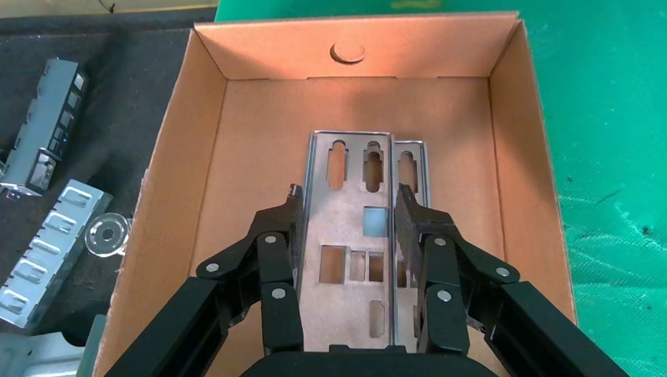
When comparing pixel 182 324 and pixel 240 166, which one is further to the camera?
pixel 240 166

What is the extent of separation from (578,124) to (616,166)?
0.115 feet

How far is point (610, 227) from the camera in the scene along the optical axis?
203mm

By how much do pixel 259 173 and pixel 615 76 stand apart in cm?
25.3

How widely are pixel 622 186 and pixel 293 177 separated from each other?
0.681 ft

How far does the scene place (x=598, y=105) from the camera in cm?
22.7

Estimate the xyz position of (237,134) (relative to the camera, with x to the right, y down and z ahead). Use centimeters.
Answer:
(-7.1, -4.3, 25.1)

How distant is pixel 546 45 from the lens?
0.25m

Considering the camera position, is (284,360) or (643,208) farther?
(643,208)

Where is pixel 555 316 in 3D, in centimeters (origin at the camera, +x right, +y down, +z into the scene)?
(6.0, 3.3, 9.1)

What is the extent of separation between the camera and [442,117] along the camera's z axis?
0.24 m

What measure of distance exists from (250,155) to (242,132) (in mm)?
21

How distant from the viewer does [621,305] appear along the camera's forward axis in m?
0.19

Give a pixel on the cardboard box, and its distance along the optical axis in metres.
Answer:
[237, 126], 0.253 metres

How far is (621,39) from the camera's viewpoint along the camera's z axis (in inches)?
9.47

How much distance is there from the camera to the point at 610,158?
21.5 centimetres

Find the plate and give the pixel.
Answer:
(350, 236)

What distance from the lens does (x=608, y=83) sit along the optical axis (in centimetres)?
23.1
